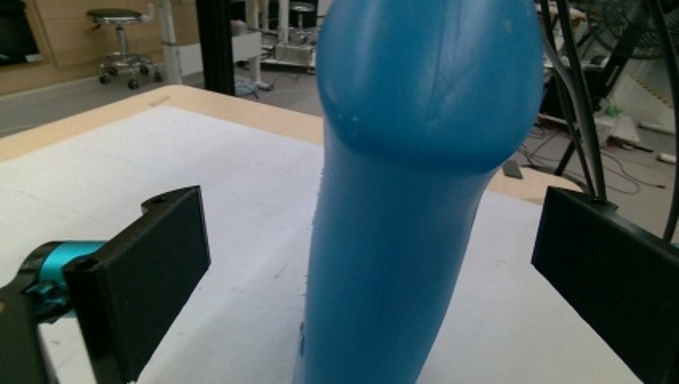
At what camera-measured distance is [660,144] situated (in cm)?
258.1

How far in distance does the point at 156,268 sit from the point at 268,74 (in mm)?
3057

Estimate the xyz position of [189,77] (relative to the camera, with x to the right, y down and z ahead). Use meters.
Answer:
(-0.912, -0.695, 2.106)

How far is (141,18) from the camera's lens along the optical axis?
7.119 feet

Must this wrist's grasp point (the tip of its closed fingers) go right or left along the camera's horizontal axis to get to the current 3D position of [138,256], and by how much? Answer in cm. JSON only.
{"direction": "left", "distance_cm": 4.7}

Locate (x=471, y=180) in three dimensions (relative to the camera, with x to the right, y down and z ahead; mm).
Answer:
(25, -2, 66)

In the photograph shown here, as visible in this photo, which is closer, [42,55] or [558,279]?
[558,279]

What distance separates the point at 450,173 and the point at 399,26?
1.10 inches

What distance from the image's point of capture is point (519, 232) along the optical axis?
285 mm

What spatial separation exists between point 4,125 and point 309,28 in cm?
312.8

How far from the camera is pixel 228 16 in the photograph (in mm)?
1159

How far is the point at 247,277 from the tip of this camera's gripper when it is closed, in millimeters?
130

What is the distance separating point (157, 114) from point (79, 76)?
8.466ft

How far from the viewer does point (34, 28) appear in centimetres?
205.0

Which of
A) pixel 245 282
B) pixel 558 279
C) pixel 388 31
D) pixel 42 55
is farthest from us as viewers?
pixel 42 55

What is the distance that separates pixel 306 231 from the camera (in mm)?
258

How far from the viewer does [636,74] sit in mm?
3214

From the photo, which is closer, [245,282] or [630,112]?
[245,282]

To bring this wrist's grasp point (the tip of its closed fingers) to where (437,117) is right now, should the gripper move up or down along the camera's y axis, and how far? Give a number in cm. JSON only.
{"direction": "up", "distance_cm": 2.0}

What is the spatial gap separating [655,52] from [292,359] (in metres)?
1.881

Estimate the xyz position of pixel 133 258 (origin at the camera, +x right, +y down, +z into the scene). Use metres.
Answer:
(-0.037, 0.012, 0.063)

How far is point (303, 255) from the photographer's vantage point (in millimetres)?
236

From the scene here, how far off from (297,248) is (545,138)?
2448 millimetres

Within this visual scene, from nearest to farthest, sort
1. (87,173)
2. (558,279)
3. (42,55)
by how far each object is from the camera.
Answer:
(558,279) < (87,173) < (42,55)

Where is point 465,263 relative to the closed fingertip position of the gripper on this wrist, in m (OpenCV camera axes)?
(0.080, 0.044, 0.135)

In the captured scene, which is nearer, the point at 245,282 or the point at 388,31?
the point at 388,31

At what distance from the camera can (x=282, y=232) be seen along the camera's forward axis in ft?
0.833
